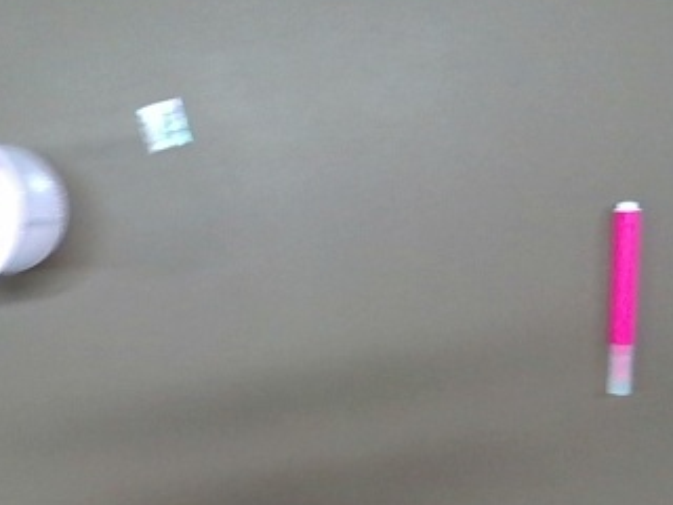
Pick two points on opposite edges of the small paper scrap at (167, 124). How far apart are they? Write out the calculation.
True span ≈ 3.2 cm
Edges: (139, 132), (188, 119)
Span in the image = √((188 − 139)² + (132 − 119)²) = 51 px
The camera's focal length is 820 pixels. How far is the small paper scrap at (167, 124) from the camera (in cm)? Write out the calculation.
Depth = focal length × true span ÷ span in the image = 820 × 3.2 ÷ 51 = 51.5 cm
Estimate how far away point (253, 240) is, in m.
0.536
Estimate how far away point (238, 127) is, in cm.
52.3
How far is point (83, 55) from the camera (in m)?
0.512
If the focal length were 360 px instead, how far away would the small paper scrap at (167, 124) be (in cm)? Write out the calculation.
Depth = focal length × true span ÷ span in the image = 360 × 3.2 ÷ 51 = 22.6 cm
